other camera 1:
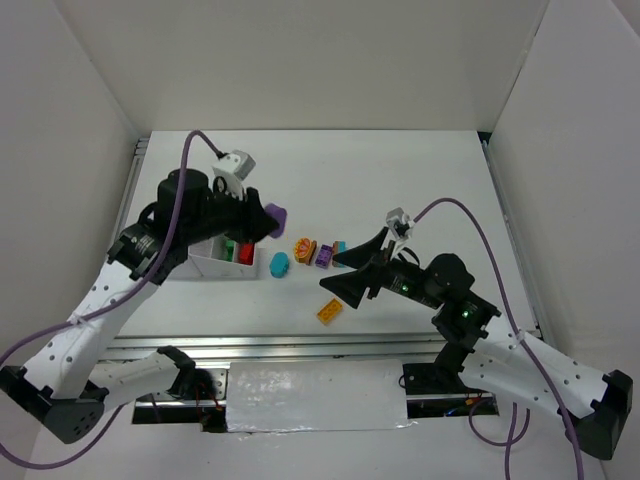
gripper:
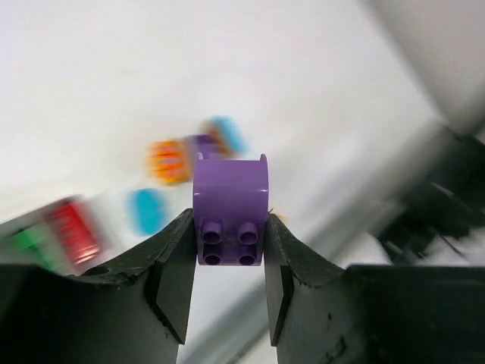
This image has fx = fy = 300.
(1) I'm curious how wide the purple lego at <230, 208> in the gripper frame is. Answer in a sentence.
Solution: Width-wise, the purple lego at <230, 208> in the gripper frame comes in at 3.3 centimeters.
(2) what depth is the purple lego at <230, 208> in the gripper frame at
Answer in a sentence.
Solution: From where the picture was taken, the purple lego at <230, 208> in the gripper frame is about 13.1 centimeters away.
